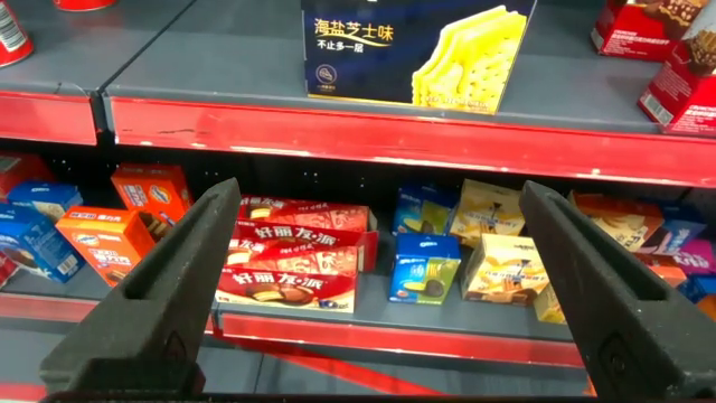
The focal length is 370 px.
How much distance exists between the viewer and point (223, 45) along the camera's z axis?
0.36 m

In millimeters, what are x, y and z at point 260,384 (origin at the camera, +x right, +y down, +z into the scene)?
(-231, 443, 899)

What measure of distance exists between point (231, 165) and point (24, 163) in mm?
342

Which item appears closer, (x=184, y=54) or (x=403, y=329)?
(x=184, y=54)

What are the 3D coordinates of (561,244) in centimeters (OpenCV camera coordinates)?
(5.6, 1.2, 10.0)

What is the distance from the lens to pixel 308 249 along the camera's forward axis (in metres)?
0.54

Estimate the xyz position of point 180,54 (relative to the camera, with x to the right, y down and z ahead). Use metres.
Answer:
(-0.162, -0.138, 0.344)

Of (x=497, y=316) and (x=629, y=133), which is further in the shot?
(x=497, y=316)

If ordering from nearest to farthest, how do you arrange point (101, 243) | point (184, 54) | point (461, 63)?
1. point (461, 63)
2. point (184, 54)
3. point (101, 243)

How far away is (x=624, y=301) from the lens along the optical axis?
3.00 inches

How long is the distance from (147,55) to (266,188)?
1.394 feet

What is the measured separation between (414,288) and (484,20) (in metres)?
0.41

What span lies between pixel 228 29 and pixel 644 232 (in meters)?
0.63

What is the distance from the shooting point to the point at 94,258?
0.55 m

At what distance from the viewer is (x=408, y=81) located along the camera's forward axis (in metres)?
0.27

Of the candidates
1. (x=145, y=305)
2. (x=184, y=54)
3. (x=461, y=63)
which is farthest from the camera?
(x=184, y=54)

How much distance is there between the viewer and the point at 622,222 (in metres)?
0.54

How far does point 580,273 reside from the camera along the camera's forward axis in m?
0.09

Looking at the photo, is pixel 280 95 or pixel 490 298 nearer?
pixel 280 95

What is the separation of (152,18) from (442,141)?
1.148 feet

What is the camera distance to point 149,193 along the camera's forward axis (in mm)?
596

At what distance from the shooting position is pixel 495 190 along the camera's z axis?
1.814 feet

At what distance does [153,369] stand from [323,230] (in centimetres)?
51.3
